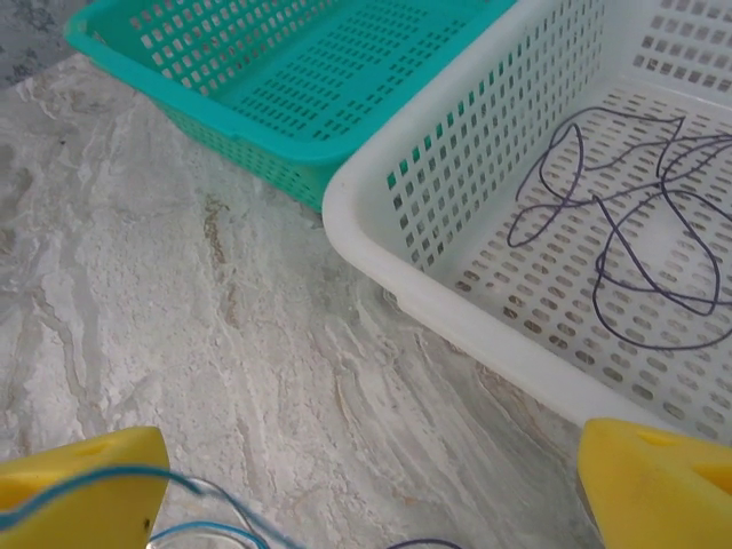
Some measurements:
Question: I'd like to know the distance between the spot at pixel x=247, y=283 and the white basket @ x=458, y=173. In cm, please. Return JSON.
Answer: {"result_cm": 15.5}

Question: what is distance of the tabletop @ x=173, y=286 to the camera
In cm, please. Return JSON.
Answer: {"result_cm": 30.9}

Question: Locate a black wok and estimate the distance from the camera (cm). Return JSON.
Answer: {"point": null, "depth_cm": null}

